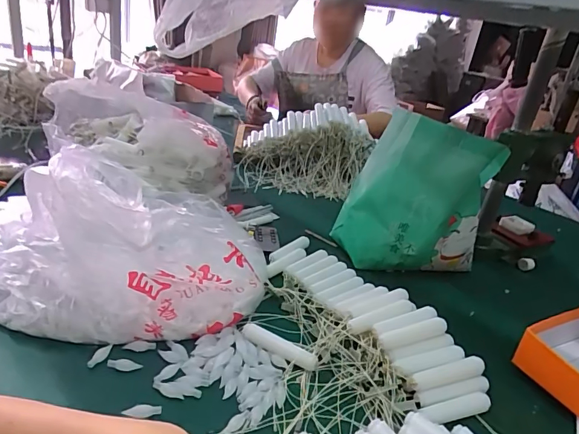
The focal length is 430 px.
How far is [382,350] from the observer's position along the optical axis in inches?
17.94

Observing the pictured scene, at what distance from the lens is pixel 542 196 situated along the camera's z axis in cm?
194.3

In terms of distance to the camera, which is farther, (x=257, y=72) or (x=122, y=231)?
(x=257, y=72)

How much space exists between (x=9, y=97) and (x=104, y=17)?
0.744 meters

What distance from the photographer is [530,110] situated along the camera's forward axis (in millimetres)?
664

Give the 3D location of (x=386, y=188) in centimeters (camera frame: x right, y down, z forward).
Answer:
(14.8, -4.4, 64.9)

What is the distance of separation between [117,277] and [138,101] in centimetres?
50.5

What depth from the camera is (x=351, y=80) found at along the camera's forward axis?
4.946 feet

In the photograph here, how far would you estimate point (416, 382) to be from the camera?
0.438m

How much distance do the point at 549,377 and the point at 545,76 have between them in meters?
0.432

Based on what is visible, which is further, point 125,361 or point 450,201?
point 450,201

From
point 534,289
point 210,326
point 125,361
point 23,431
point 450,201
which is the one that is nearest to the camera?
point 23,431

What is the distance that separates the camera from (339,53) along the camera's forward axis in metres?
1.433

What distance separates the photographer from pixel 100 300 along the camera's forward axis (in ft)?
1.534

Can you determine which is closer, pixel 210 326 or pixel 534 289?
pixel 210 326

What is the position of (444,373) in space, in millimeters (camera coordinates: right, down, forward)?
(166, 167, 455)

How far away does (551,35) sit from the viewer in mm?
600

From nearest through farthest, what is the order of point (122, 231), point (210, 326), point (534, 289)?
point (122, 231), point (210, 326), point (534, 289)

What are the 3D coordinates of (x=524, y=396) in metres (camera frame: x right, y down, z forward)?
(0.259, 0.198, 0.470)

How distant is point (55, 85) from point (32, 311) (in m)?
0.508

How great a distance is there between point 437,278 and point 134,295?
465 millimetres

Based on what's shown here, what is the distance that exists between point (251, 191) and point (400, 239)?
41.0cm

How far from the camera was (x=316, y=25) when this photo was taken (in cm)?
134.7
